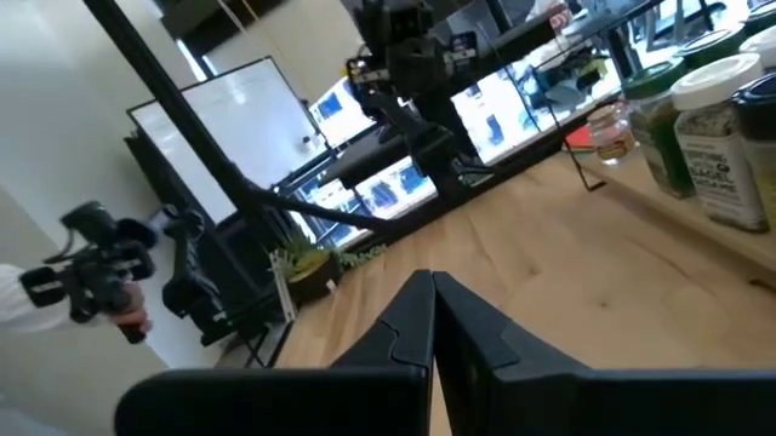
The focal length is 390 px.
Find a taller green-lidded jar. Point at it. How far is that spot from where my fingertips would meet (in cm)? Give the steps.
Where the fingertips would meet: at (433, 286), depth: about 10.9 cm
Taller green-lidded jar: at (648, 86), depth: about 30.4 cm
Ahead = object depth - fingertip depth = 30.4 - 10.9 = 19.5 cm
Right of the fingertips: about 18.6 cm
Down from the fingertips: about -12.2 cm
Total distance = sqrt(ahead^2 + right^2 + down^2) = sqrt(19.5^2 + 18.6^2 + (-12.2)^2) = 29.6 cm
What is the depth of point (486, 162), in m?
0.812
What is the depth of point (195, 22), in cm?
284.9
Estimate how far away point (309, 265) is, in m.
0.720
